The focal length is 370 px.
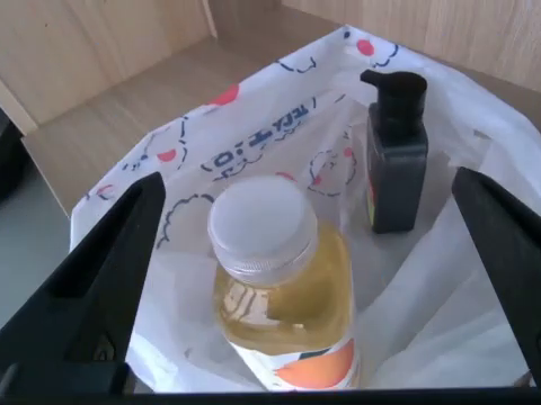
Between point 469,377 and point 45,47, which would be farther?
point 45,47

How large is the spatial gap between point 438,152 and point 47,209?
1.596 metres

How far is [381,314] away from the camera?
0.266 m

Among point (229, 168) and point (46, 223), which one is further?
point (46, 223)

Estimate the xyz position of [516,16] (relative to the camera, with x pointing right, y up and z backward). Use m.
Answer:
(0.266, 0.202, -0.388)

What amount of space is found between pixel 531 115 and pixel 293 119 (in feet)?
0.920

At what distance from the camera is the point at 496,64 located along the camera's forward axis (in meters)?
0.435

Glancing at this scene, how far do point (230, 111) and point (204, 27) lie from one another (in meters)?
0.418

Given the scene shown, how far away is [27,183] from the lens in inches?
63.62

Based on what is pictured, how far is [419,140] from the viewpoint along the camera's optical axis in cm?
25.2

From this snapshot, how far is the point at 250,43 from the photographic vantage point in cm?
59.1

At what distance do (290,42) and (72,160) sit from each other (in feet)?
1.184

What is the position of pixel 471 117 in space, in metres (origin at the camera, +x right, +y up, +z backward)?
(0.149, 0.063, -0.269)

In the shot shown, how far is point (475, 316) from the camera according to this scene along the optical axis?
0.769ft

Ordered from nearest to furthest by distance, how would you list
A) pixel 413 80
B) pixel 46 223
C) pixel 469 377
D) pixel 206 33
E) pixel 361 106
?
pixel 469 377 → pixel 413 80 → pixel 361 106 → pixel 206 33 → pixel 46 223

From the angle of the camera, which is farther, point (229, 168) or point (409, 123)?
point (229, 168)

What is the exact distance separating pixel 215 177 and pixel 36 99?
35.8cm

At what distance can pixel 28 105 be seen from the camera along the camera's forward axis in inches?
20.12

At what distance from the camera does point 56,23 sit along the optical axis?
483mm

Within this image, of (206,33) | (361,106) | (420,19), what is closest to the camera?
(361,106)

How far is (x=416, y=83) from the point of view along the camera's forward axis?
240 millimetres

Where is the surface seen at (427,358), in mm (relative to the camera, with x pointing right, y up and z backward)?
(87, -87, -202)

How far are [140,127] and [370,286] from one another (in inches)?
14.08
